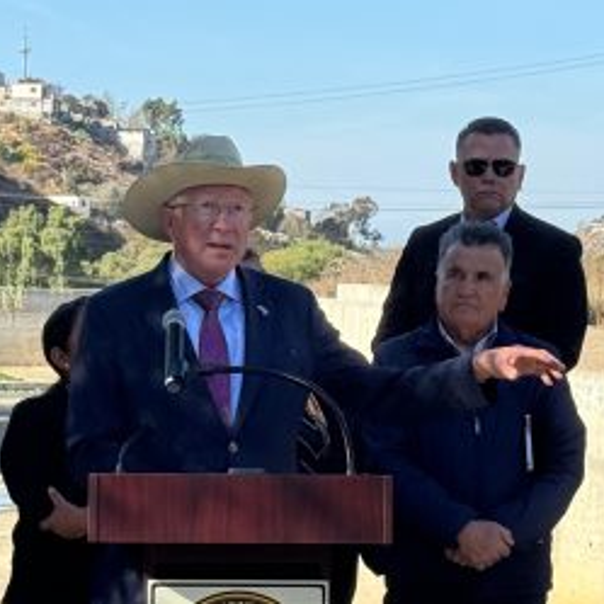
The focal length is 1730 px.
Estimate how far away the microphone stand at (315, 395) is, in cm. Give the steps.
Edges: (202, 367), (356, 472)
Real size parallel to the image plane ≈ 34.0 cm
Size in the image = sqrt((356 - 202)^2 + (472 - 367)^2) = 186 px
Distance = focal length * real size / size in the image = 1730 * 34.0 / 186 = 316.2 cm
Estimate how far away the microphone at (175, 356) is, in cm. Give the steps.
Edges: (174, 309), (176, 392)
Real size parallel to the image plane ≈ 14.9 cm
Size in the image = sqrt((176 - 174)^2 + (392 - 309)^2) = 83 px
Distance = focal length * real size / size in the image = 1730 * 14.9 / 83 = 310.6 cm
